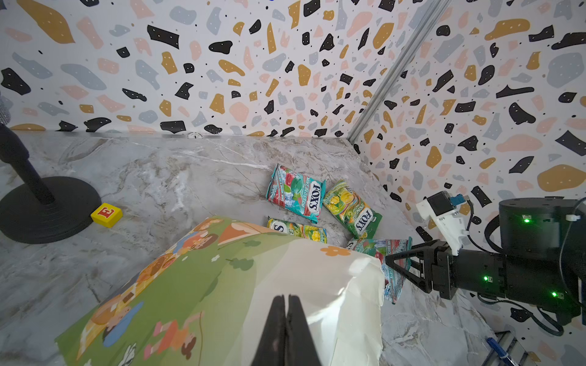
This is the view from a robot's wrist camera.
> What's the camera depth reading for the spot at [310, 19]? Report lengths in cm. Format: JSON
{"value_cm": 48.5}
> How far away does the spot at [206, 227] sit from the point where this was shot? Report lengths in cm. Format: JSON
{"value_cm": 29.1}
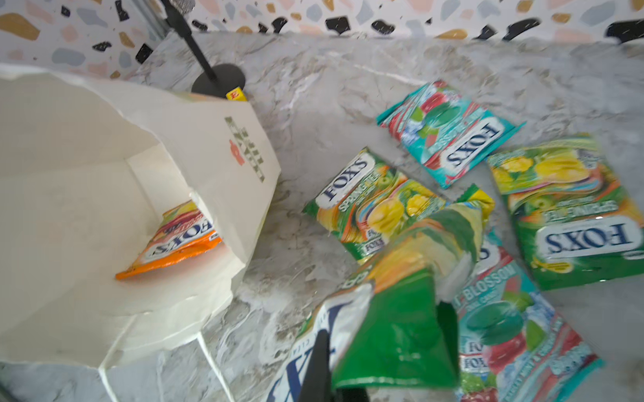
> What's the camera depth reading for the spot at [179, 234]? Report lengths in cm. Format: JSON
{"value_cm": 30.8}
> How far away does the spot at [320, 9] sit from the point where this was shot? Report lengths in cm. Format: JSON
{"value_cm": 55.7}
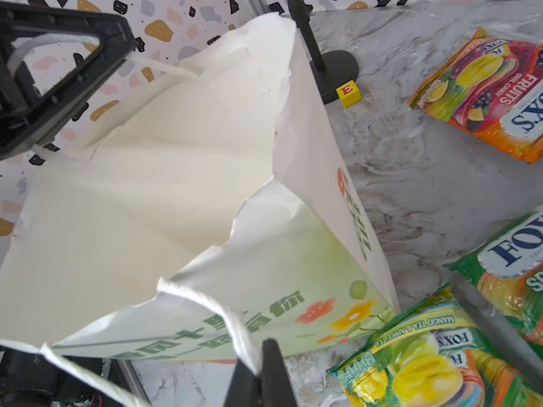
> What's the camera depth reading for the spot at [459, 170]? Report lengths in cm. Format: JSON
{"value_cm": 35.4}
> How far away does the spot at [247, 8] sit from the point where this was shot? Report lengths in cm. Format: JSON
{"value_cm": 76.3}
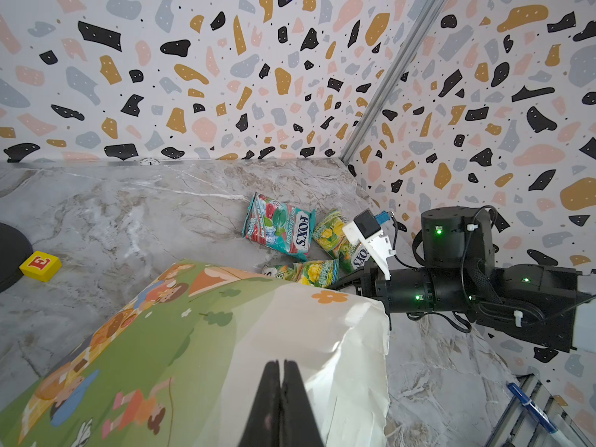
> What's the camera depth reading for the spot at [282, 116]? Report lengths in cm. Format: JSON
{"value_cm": 66.4}
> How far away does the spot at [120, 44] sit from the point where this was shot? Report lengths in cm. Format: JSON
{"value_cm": 39.8}
